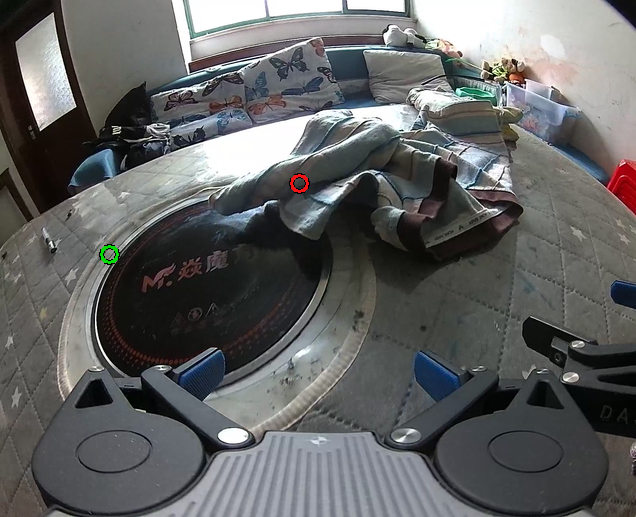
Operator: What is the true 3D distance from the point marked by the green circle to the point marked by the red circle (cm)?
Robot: 23.7 centimetres.
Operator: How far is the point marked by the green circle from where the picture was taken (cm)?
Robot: 28.1 centimetres.
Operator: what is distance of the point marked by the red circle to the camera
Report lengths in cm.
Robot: 26.0 centimetres.
